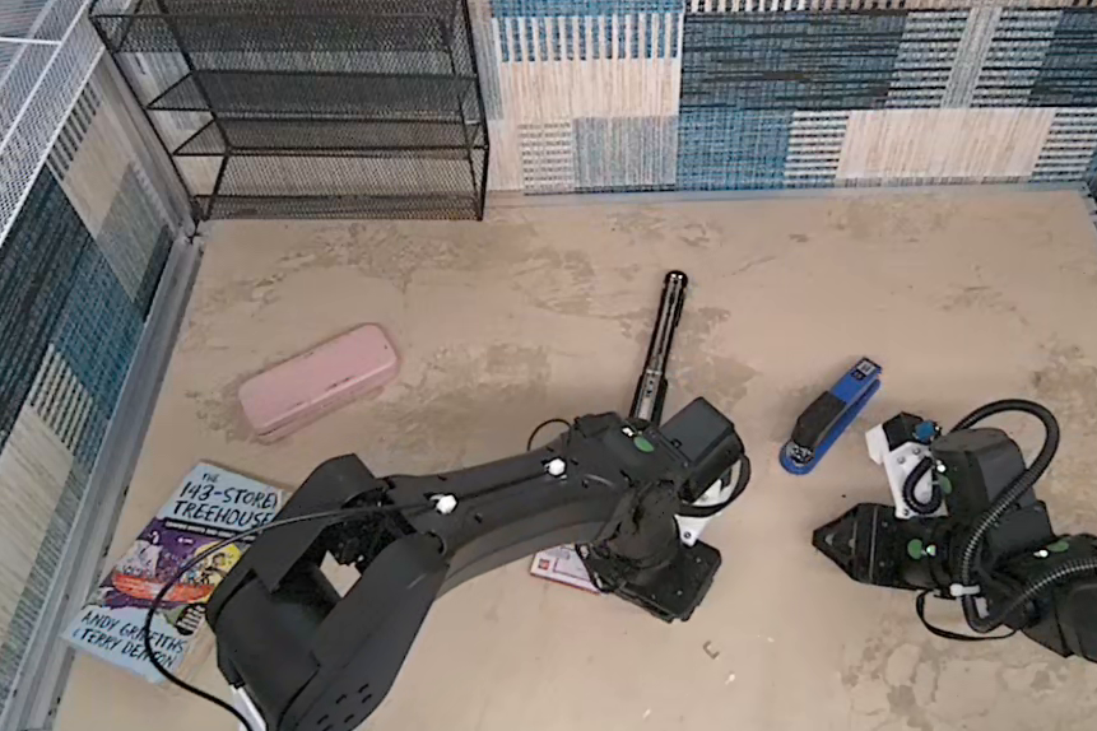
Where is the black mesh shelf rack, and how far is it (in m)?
(294, 77), 1.127 m
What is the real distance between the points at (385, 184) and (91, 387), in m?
0.42
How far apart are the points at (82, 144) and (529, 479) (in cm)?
74.7
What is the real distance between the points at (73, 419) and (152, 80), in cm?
39.3
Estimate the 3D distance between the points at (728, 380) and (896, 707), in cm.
36.6
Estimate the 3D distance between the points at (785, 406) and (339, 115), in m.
0.63
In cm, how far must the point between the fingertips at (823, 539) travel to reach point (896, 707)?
15.3
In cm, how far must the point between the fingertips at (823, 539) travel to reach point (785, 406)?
17.7
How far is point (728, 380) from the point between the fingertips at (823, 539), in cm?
22.3
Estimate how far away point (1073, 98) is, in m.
1.20
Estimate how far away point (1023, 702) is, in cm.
84.8
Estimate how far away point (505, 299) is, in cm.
114.8
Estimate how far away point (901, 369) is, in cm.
107.0
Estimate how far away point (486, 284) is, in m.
1.16
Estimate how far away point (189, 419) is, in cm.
103.5
